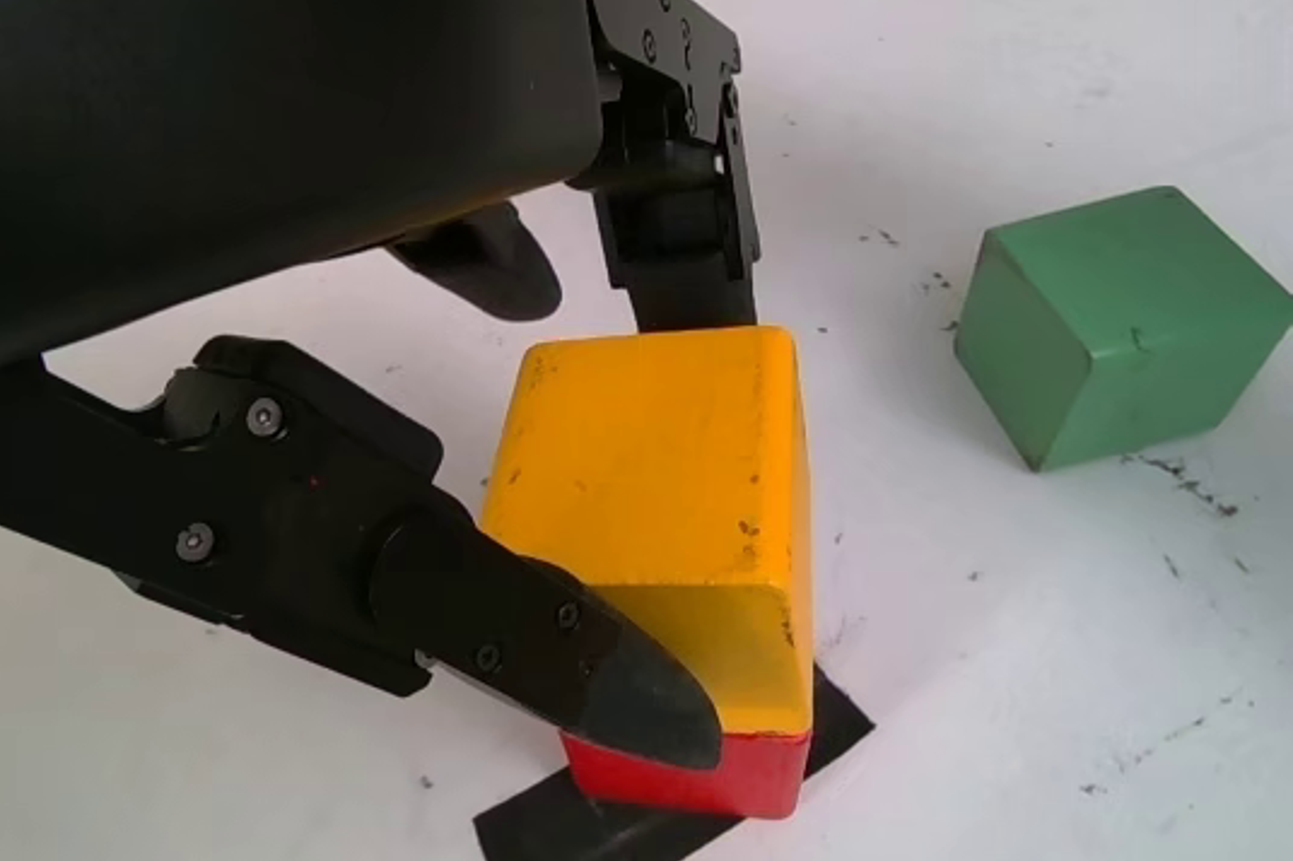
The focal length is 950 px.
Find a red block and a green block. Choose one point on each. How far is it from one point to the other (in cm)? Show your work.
Red block: at (758, 775), depth ≈ 19.1 cm
Green block: at (1118, 319), depth ≈ 20.9 cm
Gap across the image ≈ 12.6 cm
Depth gap = 20.9 − 19.1 = 1.8 cm
Distance = √(gap across the image² + depth gap²) = √(12.6² + 1.8²) = 12.7 cm
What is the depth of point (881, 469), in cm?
25.7
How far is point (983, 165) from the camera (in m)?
0.317
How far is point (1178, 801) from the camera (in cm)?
20.1
